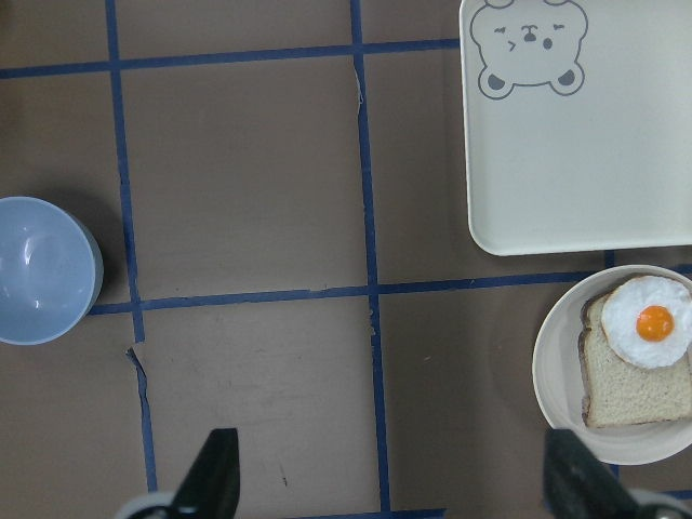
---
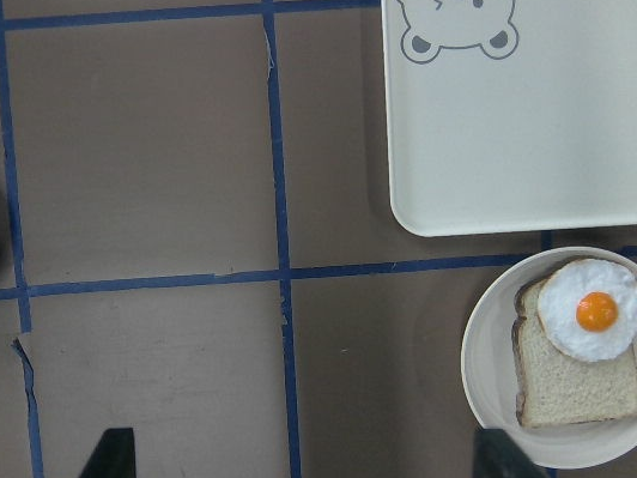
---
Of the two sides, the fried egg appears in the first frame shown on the right.
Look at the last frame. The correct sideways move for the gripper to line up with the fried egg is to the right.
